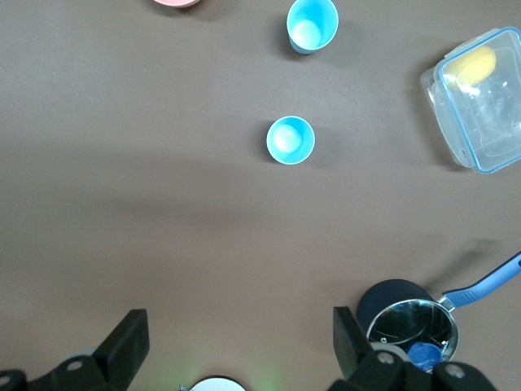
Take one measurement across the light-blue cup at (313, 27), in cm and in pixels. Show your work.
Actual span ≈ 8.1 cm
Edges: (287, 27), (337, 27)
Span in the image = 337 − 287 = 50 px
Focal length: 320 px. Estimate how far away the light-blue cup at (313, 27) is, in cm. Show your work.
Distance from the camera = focal length × actual span ÷ span in the image = 320 × 8.1 ÷ 50 = 51.8 cm
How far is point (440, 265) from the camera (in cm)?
62.9
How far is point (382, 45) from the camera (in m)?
0.541
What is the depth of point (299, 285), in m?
0.646
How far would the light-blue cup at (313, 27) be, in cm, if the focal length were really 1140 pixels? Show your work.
Distance from the camera = focal length × actual span ÷ span in the image = 1140 × 8.1 ÷ 50 = 184.7 cm
